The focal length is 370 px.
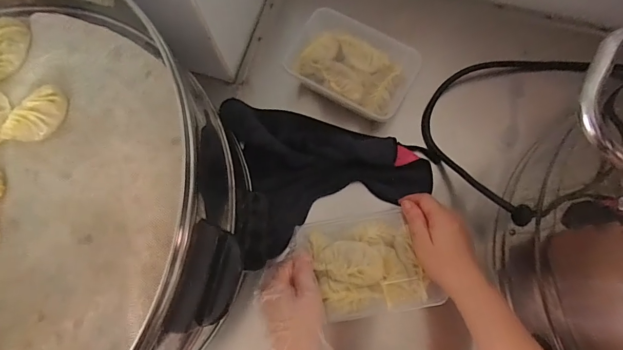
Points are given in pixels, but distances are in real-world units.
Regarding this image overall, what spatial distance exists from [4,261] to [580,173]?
58.6 centimetres

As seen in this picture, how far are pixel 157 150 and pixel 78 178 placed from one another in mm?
92

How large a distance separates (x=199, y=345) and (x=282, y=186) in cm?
22.3

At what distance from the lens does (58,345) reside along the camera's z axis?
363mm

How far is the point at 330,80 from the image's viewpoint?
492 millimetres

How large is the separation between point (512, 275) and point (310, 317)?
252 mm

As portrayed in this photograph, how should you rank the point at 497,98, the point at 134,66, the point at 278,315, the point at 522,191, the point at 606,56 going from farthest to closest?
1. the point at 497,98
2. the point at 522,191
3. the point at 134,66
4. the point at 278,315
5. the point at 606,56

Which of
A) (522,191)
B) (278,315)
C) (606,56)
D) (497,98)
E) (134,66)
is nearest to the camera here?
(606,56)

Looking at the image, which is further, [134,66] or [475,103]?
[475,103]

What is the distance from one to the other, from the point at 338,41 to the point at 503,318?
0.377m

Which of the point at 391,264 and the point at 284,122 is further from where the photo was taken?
the point at 284,122

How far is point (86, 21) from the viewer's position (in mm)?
428

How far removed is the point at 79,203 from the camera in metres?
0.394

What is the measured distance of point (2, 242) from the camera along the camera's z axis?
15.37 inches

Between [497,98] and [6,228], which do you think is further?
[497,98]

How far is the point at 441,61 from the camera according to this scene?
60.7 cm

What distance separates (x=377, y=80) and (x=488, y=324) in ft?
1.044

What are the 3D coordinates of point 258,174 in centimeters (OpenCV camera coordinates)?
(-7.4, 0.0, 50.9)

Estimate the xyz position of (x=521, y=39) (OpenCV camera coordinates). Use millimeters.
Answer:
(325, -210, 567)

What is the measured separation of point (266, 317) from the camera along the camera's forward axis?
38.9 centimetres

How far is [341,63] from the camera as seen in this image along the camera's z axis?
0.497 metres

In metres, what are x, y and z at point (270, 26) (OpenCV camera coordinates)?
(-0.065, -0.237, 0.588)

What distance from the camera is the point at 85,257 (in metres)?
0.381
